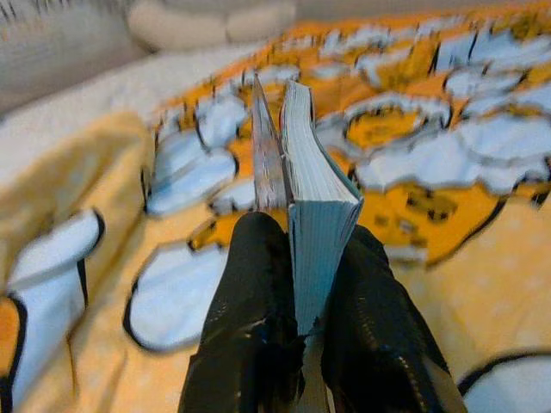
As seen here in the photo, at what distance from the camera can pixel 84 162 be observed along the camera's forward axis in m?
0.40

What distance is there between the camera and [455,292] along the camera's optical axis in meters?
0.24

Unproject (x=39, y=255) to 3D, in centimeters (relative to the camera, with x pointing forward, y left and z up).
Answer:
(31.2, 21.0, -4.4)

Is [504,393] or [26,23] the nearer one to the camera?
[504,393]

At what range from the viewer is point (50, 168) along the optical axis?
373 mm

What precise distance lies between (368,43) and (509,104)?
48.7cm

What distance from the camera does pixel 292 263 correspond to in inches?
2.68

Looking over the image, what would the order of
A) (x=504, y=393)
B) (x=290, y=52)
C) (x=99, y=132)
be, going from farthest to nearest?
1. (x=290, y=52)
2. (x=99, y=132)
3. (x=504, y=393)

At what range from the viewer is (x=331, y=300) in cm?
6.6

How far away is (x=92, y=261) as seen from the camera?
320 mm

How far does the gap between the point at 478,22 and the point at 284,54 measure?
1.503 ft

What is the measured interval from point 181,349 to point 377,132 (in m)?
0.35

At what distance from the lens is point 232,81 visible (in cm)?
83.1

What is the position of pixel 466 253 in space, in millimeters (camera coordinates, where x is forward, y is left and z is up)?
(265, -146, -36)

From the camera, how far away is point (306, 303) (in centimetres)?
6.7

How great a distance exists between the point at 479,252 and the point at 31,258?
37.2 cm

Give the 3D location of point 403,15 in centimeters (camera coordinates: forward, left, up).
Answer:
(99.6, -36.9, 54.4)

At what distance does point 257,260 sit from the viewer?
0.217 feet

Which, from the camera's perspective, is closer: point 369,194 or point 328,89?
point 369,194

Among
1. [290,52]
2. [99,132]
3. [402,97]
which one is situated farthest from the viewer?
[290,52]

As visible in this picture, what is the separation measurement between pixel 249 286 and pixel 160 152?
503 millimetres

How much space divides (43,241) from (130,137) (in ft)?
0.57

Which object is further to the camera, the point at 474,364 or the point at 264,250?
the point at 474,364
